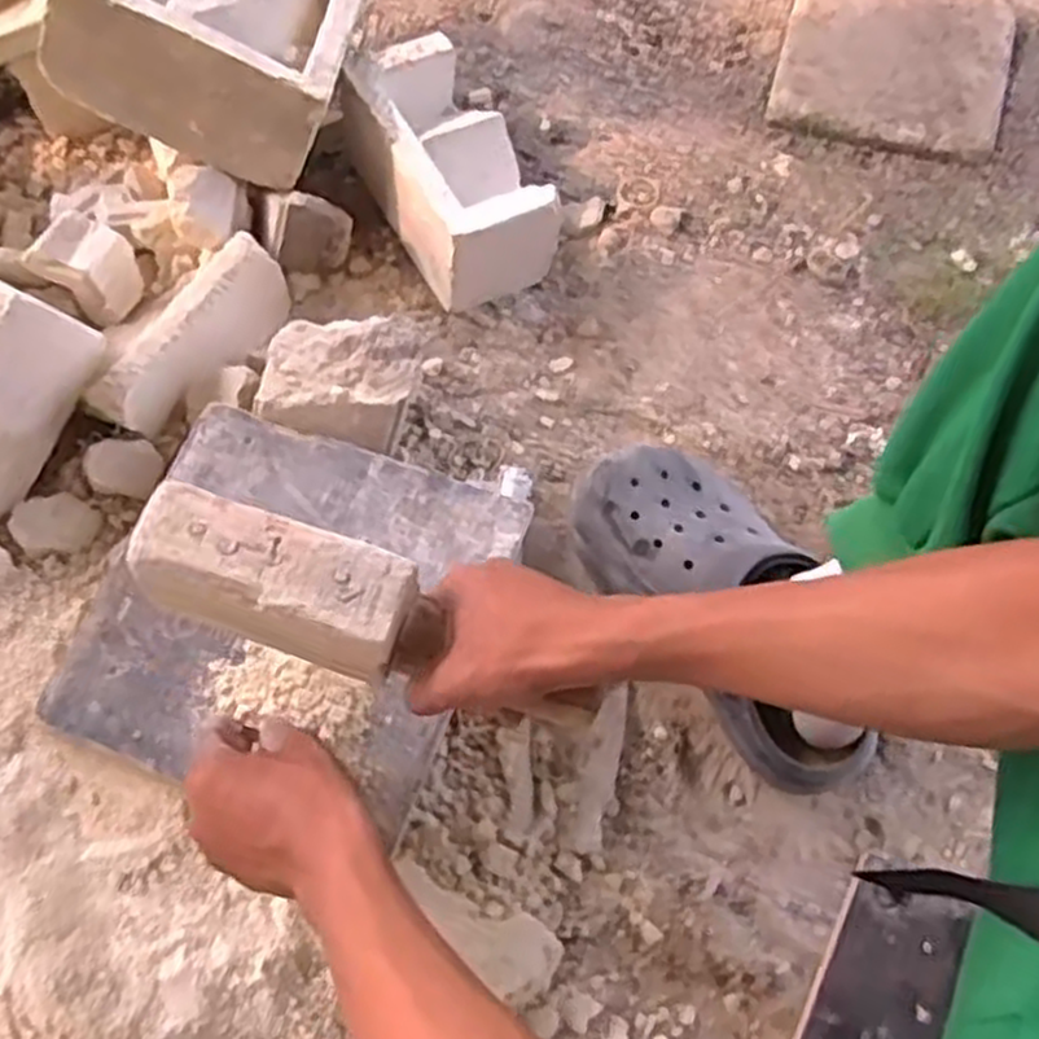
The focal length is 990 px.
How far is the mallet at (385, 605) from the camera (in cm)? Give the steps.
Opposite edges: (129, 536), (600, 693)
Actual size ≈ 25.7 cm
Apparent size = sqrt((600 - 129)^2 + (693 - 536)^2) = 496 px
Distance from the camera = focal length * actual size / apparent size = 990 * 25.7 / 496 = 51.3 cm
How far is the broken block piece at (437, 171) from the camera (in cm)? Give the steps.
Opposite edges: (369, 54), (518, 293)
Actual size ≈ 23.8 cm
Apparent size = sqrt((518 - 369)^2 + (293 - 54)^2) = 282 px
Distance from the camera = focal length * actual size / apparent size = 990 * 23.8 / 282 = 83.6 cm
